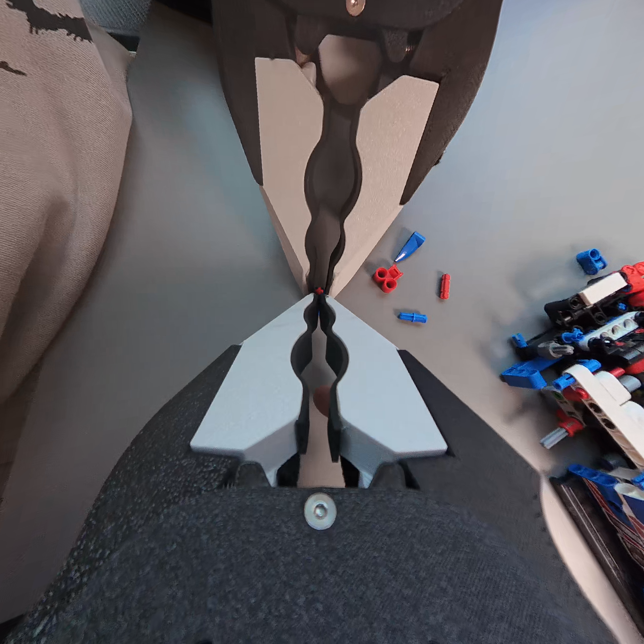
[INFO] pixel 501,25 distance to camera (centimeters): 19.5
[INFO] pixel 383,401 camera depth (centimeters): 7.6
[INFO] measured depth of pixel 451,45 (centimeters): 8.7
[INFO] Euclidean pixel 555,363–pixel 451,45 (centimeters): 16.8
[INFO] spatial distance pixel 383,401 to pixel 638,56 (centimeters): 32.5
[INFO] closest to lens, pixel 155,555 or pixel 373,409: pixel 155,555
